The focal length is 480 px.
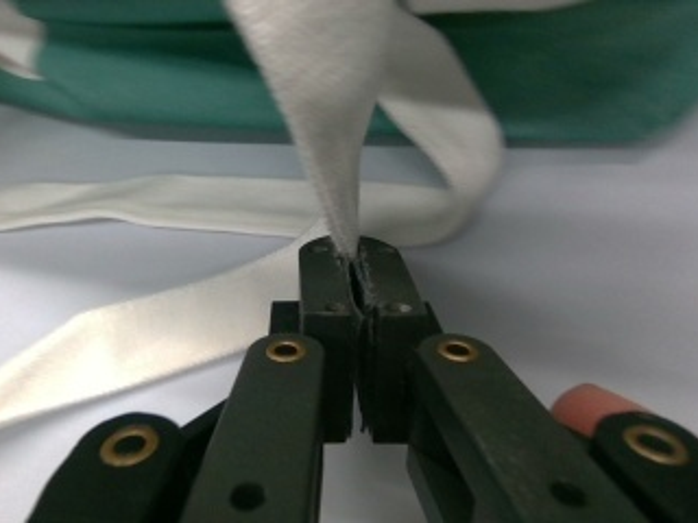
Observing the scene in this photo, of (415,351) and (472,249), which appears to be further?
(472,249)

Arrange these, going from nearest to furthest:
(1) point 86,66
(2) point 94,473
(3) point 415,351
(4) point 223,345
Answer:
(2) point 94,473 < (3) point 415,351 < (4) point 223,345 < (1) point 86,66

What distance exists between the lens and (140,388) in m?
0.115

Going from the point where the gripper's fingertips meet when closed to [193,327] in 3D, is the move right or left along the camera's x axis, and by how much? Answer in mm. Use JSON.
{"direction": "left", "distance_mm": 42}

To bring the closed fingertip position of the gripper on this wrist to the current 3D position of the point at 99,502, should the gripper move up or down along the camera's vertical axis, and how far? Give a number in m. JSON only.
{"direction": "down", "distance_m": 0.019}

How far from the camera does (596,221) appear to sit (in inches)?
5.24

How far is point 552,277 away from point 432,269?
0.034m

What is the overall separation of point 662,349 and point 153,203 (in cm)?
15.1

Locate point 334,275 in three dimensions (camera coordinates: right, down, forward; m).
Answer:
(-0.003, 0.003, 0.092)

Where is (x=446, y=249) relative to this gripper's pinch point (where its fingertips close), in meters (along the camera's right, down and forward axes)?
(0.022, -0.009, 0.006)

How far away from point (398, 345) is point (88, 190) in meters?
0.142

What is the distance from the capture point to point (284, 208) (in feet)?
0.463

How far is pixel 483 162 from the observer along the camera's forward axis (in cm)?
12.5

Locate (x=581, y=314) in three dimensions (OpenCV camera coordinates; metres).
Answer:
(0.057, 0.013, 0.120)

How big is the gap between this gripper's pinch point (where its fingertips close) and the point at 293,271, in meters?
0.023

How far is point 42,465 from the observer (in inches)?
4.75

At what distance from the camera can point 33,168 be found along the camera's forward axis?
183 mm

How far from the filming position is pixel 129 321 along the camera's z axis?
12.7 centimetres

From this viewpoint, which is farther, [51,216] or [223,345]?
[51,216]

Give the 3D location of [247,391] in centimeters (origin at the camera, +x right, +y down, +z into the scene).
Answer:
(-1.3, 1.7, 6.1)

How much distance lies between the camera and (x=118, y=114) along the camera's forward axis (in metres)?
0.163

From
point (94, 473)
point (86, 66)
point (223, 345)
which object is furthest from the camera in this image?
point (86, 66)

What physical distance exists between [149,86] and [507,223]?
0.120 m

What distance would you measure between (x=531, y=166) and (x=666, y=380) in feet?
0.205

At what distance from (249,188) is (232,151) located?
0.083ft

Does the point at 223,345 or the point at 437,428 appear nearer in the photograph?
the point at 437,428

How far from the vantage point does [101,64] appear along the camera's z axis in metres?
0.149
